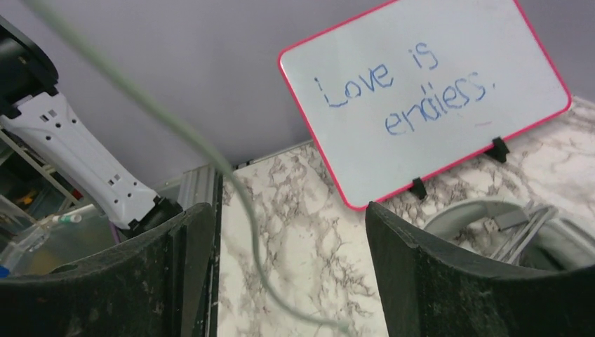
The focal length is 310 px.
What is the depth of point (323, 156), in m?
0.502
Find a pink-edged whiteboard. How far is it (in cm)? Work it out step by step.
Location: (428, 78)
Edge pixels: (312, 135), (532, 29)
Span in the image = √((532 − 312)² + (135 − 29)²) = 244 px
True span ≈ 41.9 cm
Depth = focal length × true span ÷ span in the image = 310 × 41.9 ÷ 244 = 53.2 cm
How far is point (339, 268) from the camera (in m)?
0.451
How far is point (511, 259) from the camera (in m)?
0.300
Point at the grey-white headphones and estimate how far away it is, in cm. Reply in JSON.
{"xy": [558, 249], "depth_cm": 29.1}
